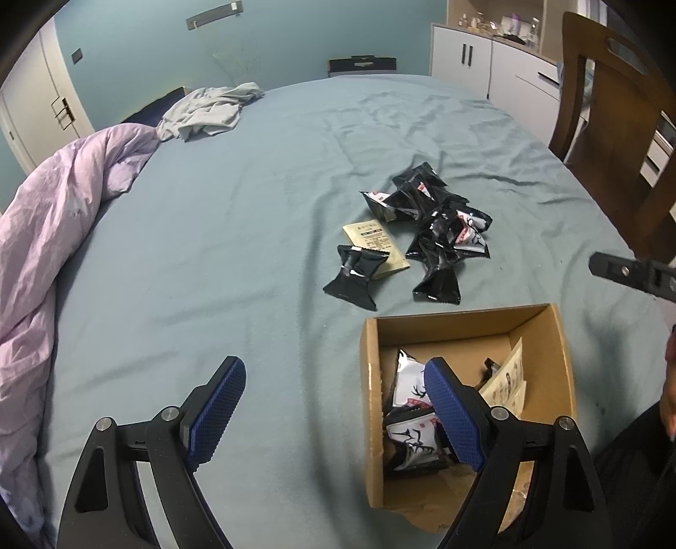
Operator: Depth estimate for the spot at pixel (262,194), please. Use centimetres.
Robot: 36.3
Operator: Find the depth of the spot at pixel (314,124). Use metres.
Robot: 0.476
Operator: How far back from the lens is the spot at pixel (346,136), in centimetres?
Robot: 43.5
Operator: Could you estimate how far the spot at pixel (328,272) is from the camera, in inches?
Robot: 11.2
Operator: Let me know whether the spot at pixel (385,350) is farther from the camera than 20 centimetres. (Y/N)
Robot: Y.
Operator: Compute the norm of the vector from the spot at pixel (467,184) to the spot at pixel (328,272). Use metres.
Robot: 0.265
